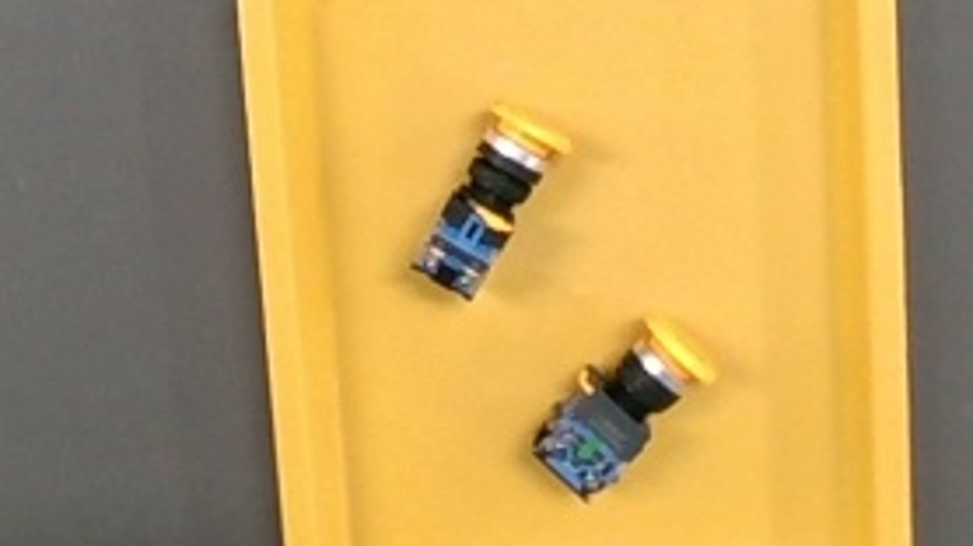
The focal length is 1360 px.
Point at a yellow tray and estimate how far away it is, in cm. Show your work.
Pixel: (694, 22)
Opposite edges: (264, 302), (900, 263)
Span in the image = √((900 − 264)² + (302 − 263)²) = 637 px
True span ≈ 26.4 cm
Distance = focal length × true span ÷ span in the image = 1360 × 26.4 ÷ 637 = 56.4 cm
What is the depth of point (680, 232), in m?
0.587
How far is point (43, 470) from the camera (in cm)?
61.8
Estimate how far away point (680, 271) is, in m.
0.588
